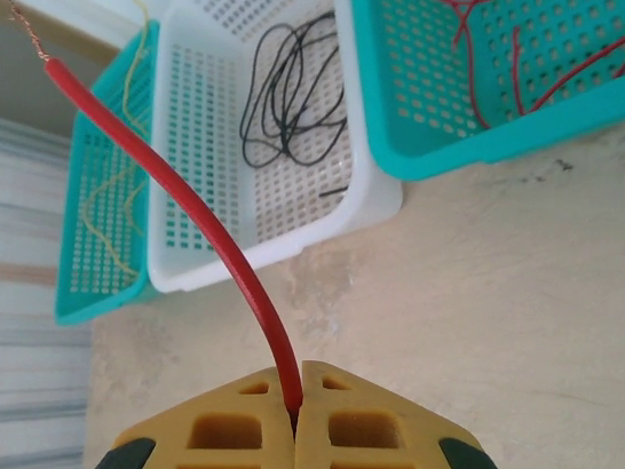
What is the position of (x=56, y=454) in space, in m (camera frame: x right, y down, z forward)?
(-0.420, 0.362, 0.726)

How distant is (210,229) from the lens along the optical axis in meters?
0.077

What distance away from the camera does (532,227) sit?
0.974 ft

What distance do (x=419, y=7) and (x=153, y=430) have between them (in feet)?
1.109

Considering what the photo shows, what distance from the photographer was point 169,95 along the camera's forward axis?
48.9 centimetres

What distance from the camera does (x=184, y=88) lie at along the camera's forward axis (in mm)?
502

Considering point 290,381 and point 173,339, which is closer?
point 290,381

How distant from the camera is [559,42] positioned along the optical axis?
0.984 ft

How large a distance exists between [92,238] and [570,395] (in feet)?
1.998

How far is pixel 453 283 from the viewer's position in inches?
12.92

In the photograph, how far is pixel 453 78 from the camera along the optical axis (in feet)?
1.057

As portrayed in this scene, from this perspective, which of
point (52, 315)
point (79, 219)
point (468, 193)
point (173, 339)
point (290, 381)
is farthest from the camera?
point (52, 315)

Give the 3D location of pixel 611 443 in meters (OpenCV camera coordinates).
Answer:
(0.161, 0.113, 0.251)

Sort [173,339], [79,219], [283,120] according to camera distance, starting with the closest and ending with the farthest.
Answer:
[283,120] → [173,339] → [79,219]

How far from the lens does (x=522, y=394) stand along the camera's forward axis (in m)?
0.285

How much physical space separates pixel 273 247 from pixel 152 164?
0.755 feet

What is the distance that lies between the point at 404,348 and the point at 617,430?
0.136 metres

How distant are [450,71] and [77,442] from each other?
809 mm

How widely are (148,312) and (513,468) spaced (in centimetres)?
50.0

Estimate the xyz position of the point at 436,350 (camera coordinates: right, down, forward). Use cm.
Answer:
(8.9, 8.3, 32.8)

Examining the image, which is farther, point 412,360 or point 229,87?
point 229,87

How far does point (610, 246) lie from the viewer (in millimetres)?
266
